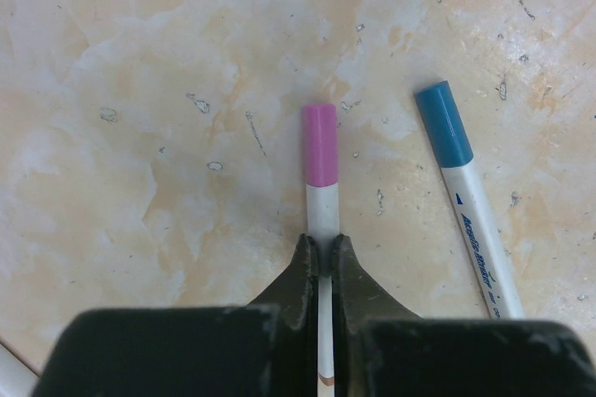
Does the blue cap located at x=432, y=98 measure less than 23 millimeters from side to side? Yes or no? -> Yes.
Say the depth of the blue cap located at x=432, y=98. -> 5.0 inches.
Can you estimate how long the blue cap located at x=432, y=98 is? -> 1.2 inches.
